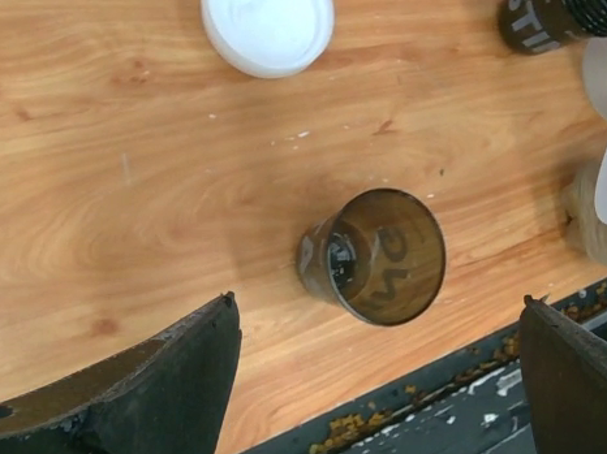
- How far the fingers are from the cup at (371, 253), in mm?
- 294 mm.
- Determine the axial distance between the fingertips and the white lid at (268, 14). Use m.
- 0.298 m.
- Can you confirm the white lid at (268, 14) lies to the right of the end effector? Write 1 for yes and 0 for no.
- 0
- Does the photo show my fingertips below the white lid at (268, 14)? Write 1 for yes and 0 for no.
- 1.
